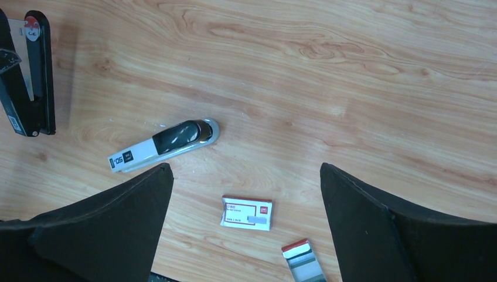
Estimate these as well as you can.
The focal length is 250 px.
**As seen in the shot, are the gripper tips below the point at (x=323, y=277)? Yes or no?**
No.

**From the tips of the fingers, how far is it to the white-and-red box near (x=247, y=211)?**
Close to 203 mm.

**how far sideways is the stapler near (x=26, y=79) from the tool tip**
Just about 267 mm to the left.

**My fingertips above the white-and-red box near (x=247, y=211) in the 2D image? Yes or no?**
Yes.

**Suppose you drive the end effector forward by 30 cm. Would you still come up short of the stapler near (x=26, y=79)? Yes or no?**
No.

